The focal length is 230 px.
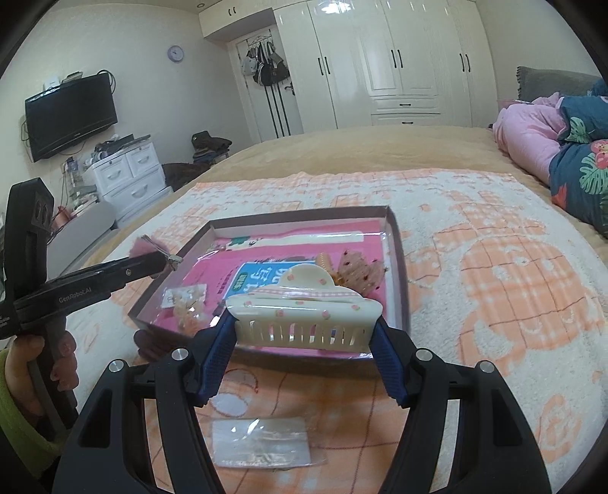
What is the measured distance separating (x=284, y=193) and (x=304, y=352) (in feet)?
1.33

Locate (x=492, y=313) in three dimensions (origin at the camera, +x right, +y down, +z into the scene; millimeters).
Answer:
(185, 61, 164)

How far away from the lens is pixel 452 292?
7.90 inches

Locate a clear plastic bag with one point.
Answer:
(262, 442)

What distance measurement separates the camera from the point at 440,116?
1.85 meters

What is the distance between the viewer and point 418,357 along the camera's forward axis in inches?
2.66

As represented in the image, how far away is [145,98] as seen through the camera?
143.3 centimetres

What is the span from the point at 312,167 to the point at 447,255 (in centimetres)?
51.9

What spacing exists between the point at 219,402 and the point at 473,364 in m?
0.21

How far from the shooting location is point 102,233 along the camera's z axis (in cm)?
100.7

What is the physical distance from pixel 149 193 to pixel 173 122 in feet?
3.34

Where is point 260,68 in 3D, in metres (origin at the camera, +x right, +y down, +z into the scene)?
(-0.560, -2.442, 2.406)

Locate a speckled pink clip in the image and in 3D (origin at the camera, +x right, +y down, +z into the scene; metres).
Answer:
(359,271), at (0.050, 0.019, 0.198)

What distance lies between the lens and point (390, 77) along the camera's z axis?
5.924ft

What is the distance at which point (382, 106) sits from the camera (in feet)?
6.67

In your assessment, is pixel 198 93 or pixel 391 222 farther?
pixel 198 93

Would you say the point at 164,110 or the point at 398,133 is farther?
the point at 164,110

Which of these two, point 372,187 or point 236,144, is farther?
point 236,144

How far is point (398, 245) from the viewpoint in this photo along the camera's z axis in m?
0.24
